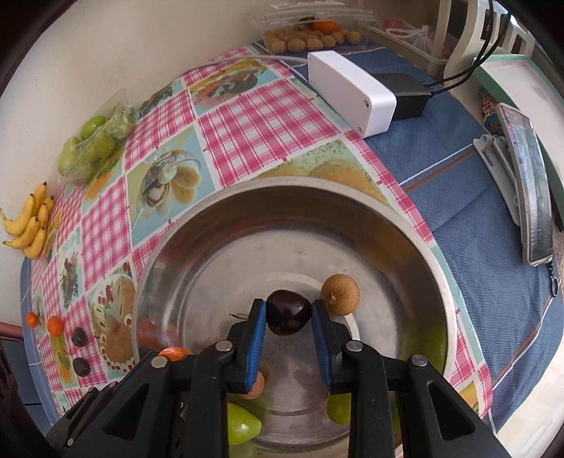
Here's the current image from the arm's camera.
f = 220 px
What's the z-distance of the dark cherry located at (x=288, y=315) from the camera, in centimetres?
Roughly 11.6 centimetres.

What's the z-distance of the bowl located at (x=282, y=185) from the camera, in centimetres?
Roughly 14.0 centimetres.

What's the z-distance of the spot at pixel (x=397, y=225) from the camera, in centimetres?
Roughly 11.9 centimetres.

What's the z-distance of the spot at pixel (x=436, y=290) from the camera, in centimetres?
Roughly 10.7 centimetres.

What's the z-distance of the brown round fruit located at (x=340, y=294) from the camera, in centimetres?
Roughly 12.7 centimetres.

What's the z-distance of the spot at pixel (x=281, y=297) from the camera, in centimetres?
Roughly 12.1 centimetres.

